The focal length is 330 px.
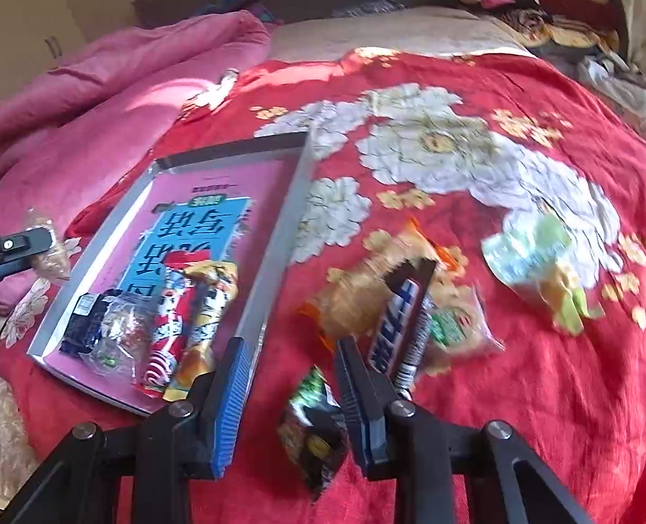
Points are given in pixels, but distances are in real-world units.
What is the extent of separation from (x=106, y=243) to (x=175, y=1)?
7.329 ft

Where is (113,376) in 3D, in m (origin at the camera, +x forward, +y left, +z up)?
(0.193, 0.151, -0.085)

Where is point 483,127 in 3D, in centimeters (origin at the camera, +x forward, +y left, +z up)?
(30.4, -17.7, 14.5)

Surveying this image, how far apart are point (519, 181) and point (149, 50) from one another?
87.6 centimetres

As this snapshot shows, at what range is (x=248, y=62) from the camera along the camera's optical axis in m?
0.741

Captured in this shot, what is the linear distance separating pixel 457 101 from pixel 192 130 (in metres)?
0.413

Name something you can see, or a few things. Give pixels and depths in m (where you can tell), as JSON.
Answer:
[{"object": "dark green packet", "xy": [315, 427]}, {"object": "red bedspread", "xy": [563, 368], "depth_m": 0.145}, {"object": "chocolate bar", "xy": [397, 321], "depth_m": 0.163}, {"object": "orange packet", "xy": [361, 289], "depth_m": 0.194}, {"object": "round biscuit pack", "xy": [457, 321], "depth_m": 0.172}, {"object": "pale green wrapper", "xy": [536, 262], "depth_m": 0.196}]

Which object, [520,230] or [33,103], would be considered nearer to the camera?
[520,230]

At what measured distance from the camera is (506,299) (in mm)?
187

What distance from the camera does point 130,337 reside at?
0.203 metres

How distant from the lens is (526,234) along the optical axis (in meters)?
0.207

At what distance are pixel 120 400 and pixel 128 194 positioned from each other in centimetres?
25.7

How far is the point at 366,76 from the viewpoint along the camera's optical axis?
1.682 feet

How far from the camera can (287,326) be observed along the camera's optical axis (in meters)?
0.216

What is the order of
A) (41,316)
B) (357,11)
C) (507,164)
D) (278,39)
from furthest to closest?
(357,11), (278,39), (41,316), (507,164)

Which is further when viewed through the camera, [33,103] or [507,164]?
[33,103]

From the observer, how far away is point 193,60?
68.7cm

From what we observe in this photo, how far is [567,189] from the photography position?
0.219 meters
